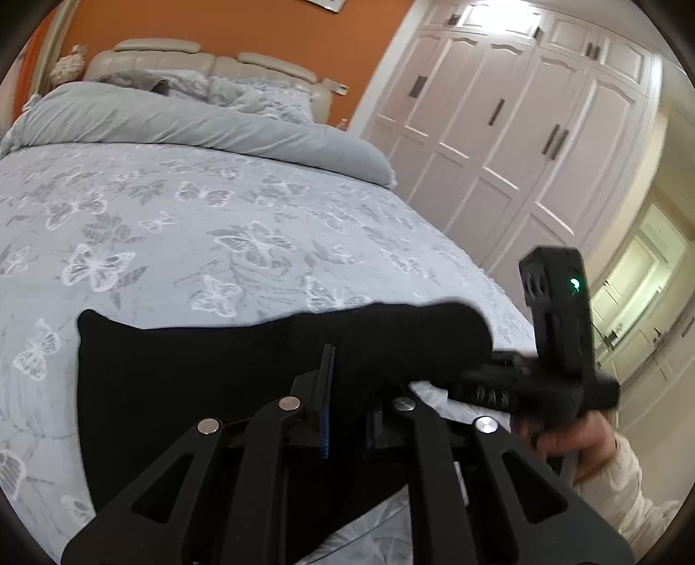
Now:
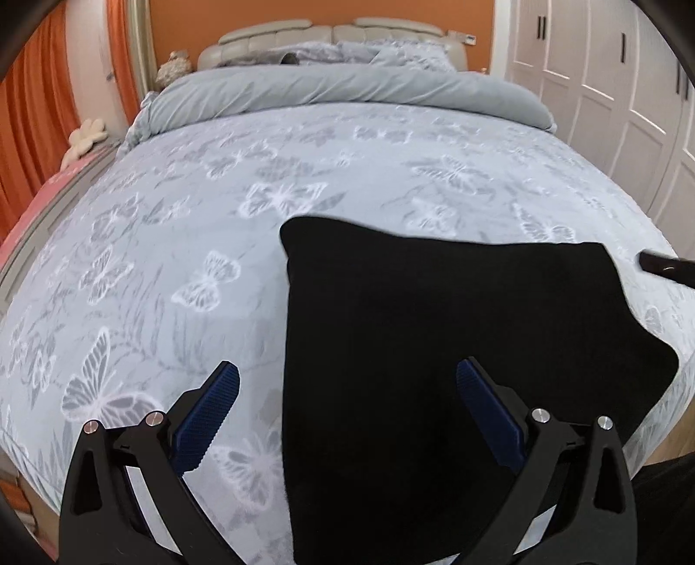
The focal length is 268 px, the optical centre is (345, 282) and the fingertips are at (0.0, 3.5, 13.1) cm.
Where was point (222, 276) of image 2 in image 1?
[47, 347]
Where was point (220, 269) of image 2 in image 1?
[45, 340]
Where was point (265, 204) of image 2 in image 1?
[83, 272]
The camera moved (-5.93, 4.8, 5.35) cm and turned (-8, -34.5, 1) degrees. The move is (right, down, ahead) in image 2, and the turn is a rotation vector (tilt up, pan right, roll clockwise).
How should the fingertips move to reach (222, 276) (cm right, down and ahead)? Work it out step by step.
Match in image 1: (47, 347)
Lens distortion: too large to triangulate
Depth by eye ≈ 24.4 cm
Right of the camera ≈ -12.2 cm
Down from the camera ≈ -0.6 cm
From the fingertips = (right, down, depth) - fingertips = (-12.2, -0.6, 24.4) - (0.0, 3.5, 13.1) = (-12.2, -4.1, 11.3) cm
Between the fingers? no
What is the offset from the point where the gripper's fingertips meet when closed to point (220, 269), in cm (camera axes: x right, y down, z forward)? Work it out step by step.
Match in image 1: (45, 340)
Lens distortion: too large to triangulate
Depth by eye ≈ 24.9 cm
Right of the camera ≈ -12.7 cm
Down from the camera ≈ -1.3 cm
From the fingertips = (right, down, depth) - fingertips = (-12.7, -1.3, 24.9) - (0.0, 3.5, 13.1) = (-12.7, -4.8, 11.8) cm
Between the fingers? no
